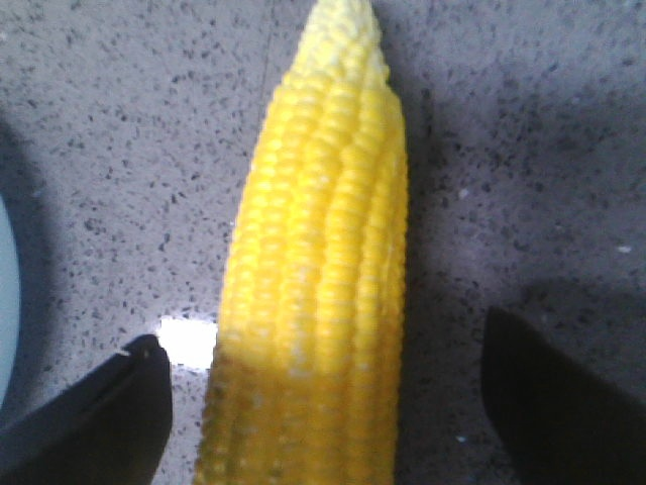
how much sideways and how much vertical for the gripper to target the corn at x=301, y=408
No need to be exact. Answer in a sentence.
I'd say 7 millimetres left and 1 millimetre down.
